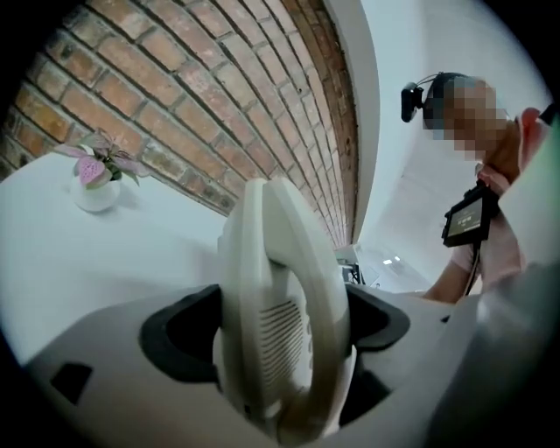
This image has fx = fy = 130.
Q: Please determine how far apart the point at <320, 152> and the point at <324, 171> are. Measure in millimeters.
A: 104 mm.
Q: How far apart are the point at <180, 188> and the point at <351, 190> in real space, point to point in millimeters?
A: 1020 mm.
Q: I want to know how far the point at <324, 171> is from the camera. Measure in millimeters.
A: 573 mm.
